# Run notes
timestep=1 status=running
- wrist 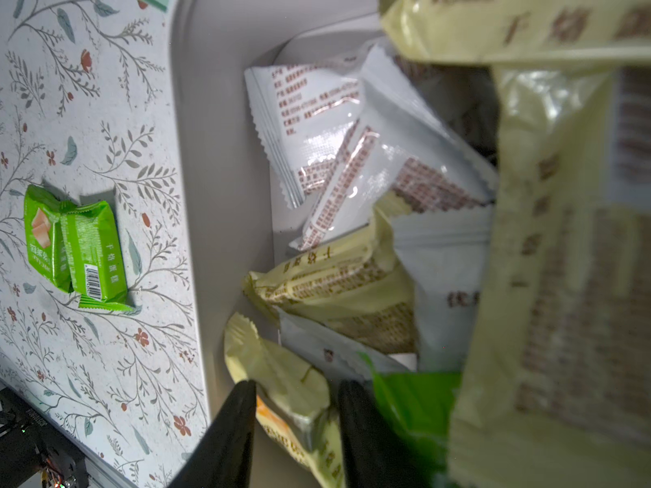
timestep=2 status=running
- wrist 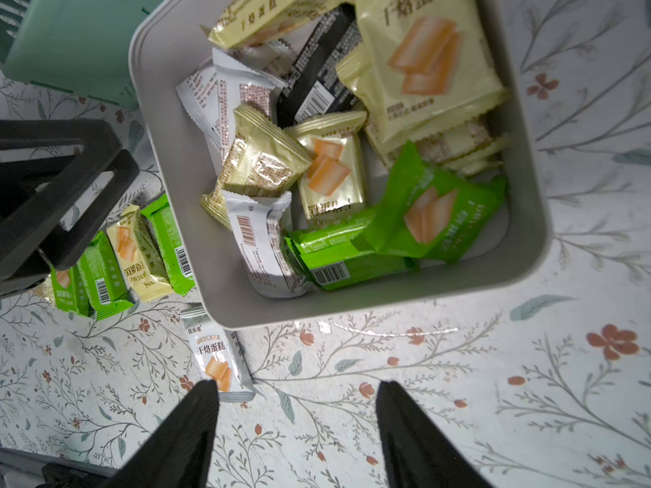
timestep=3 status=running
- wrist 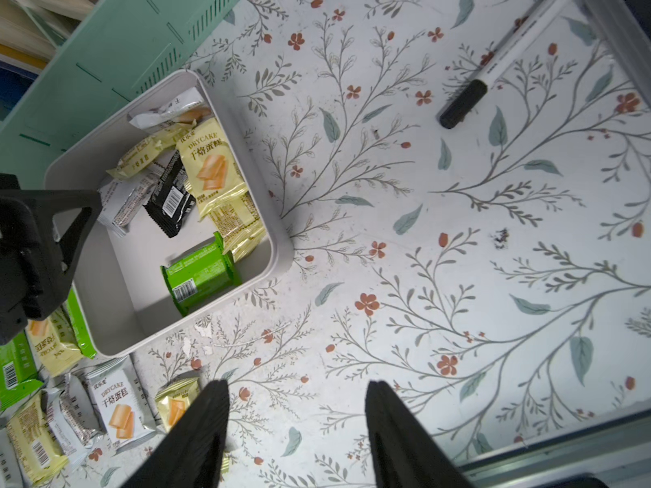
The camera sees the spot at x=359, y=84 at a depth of 0.263 m.
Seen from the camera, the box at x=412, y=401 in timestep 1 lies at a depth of 0.073 m.
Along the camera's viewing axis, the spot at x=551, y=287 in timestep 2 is 0.170 m out.
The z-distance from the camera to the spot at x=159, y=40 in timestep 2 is 0.162 m.
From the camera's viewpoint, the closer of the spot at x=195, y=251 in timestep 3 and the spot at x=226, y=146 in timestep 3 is the spot at x=226, y=146 in timestep 3.
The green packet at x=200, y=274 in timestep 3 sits 0.255 m from the camera.
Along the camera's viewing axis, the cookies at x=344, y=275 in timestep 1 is 0.087 m out.
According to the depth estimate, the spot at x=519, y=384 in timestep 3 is 0.235 m from the camera.
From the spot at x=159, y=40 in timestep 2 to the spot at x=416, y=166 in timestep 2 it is 0.175 m.
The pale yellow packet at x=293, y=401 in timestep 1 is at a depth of 0.089 m.
